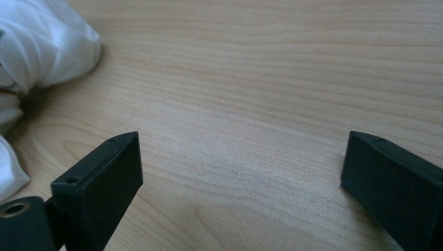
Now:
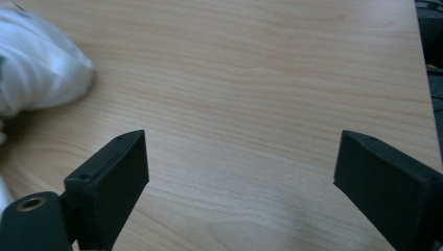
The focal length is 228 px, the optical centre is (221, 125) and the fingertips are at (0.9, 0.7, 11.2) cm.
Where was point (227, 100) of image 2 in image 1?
[233, 65]
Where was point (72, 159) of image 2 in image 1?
[76, 133]
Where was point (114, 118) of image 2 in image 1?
[117, 92]
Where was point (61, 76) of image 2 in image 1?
[61, 49]
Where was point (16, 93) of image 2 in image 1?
[19, 68]
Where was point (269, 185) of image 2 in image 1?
[272, 164]
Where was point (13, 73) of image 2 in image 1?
[10, 47]
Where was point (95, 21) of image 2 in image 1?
out of view
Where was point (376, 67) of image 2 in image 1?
out of view
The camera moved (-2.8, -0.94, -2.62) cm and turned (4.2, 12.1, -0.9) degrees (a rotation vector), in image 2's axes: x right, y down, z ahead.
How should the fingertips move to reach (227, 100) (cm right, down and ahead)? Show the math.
Same point in image 1: (233, 65)
Lens distortion: small
Without the rotation = (233, 65) rotated by (-4.2, -12.1, 0.9) degrees = (186, 82)
Parallax in x = 186 − 227 = -41 px
Pixels from centre = 186 − 221 = -35 px
Depth = (focal length × move right − pixels from centre × move ahead) ÷ parallax = (228 × (-2.8) − (-35) × (-2.62)) ÷ (-41) = (-638.4 − 91.7) ÷ (-41) = -730.1 ÷ (-41) = 17.8 cm
Right of the camera = (x − centre x) × depth ÷ focal length = (227 − 221) × 17.8 ÷ 228 = 0.5 cm
Down from the camera = (y − centre y) × depth ÷ focal length = (100 − 125) × 17.8 ÷ 228 = -2.0 cm
From the fingertips = (right, down, depth) − fingertips = (0.5, -2.0, 17.8) − (0.9, 0.7, 11.2) = (-0.4, -2.7, 6.6) cm
If I closed now, would that point be between the fingertips? no
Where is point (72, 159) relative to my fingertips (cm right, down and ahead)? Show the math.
Same point in image 1: (76, 133)
Lens distortion: small
Without the rotation = (76, 133) rotated by (-4.2, -12.1, 0.9) degrees = (-5, 150)
Parallax in x = -5 − 72 = -77 px
Pixels from centre = -5 − 221 = -226 px
Depth = (focal length × move right − pixels from centre × move ahead) ÷ parallax = (228 × (-2.8) − (-226) × (-2.62)) ÷ (-77) = (-638.4 − 592.12) ÷ (-77) = -1230.52 ÷ (-77) = 16.0 cm
Right of the camera = (x − centre x) × depth ÷ focal length = (72 − 221) × 16.0 ÷ 228 = -10.5 cm
Down from the camera = (y − centre y) × depth ÷ focal length = (159 − 125) × 16.0 ÷ 228 = 2.4 cm
From the fingertips = (right, down, depth) − fingertips = (-10.5, 2.4, 16.0) − (0.9, 0.7, 11.2) = (-11.4, 1.7, 4.8) cm
If I closed now, would that point be between the fingertips? no
